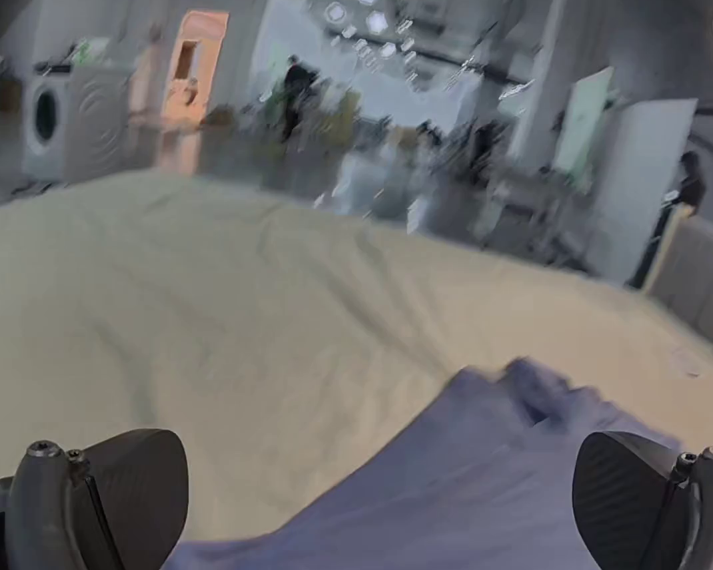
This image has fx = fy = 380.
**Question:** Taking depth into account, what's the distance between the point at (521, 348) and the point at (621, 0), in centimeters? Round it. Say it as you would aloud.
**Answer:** eight hundred twenty-four centimetres

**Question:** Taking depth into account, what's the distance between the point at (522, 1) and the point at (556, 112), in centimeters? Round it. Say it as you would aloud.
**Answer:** two hundred eighty-three centimetres

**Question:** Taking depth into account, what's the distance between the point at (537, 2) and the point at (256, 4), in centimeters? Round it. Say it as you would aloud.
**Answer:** five hundred forty-four centimetres

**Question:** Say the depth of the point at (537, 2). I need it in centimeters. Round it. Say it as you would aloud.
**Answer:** five hundred thirty-three centimetres

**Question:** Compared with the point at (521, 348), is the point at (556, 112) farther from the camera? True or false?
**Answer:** true

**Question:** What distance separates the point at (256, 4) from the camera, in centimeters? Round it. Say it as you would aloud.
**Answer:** five hundred seventy centimetres

